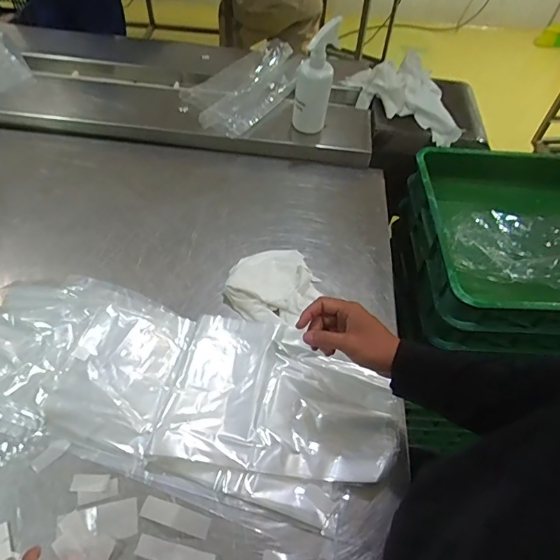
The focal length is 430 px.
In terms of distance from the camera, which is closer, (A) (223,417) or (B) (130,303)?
(A) (223,417)

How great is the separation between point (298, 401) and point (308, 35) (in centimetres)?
168.0

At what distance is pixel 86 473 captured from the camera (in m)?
0.541

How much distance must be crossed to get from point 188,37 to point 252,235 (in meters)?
2.248

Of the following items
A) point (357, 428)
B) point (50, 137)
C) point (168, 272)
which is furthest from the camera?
point (50, 137)

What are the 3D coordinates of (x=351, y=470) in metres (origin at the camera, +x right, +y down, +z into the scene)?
(0.090, 0.240, 0.541)

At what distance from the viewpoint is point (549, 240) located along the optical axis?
2.648 ft

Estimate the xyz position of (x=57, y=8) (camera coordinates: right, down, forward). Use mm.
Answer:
(-822, -1004, 1588)

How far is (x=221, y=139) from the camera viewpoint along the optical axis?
0.934 metres

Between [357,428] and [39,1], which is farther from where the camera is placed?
[39,1]

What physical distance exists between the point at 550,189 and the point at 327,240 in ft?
1.783

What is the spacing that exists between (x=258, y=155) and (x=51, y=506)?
0.741m

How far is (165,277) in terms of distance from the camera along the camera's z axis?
74.7cm

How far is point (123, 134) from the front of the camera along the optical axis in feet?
3.133

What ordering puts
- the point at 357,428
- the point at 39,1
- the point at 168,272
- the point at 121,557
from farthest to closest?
the point at 39,1 > the point at 168,272 > the point at 357,428 > the point at 121,557

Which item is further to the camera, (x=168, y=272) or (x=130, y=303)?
(x=168, y=272)

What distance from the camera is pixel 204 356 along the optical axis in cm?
62.0

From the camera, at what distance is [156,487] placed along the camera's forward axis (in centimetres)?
53.8

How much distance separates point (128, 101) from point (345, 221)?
23.10 inches

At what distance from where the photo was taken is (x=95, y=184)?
84.6cm

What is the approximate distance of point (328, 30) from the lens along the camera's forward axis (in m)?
0.817

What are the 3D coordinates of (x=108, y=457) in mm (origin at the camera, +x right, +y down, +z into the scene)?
(-221, 228, 552)

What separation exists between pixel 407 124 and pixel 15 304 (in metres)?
0.854
